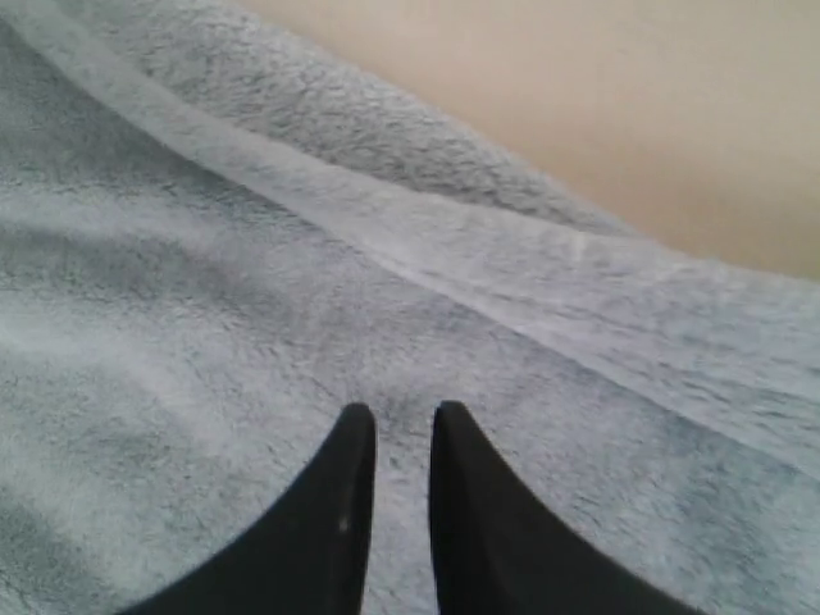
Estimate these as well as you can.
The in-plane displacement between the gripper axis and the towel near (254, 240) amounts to 43 millimeters to the left and 18 millimeters up.
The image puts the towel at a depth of 185 millimeters.
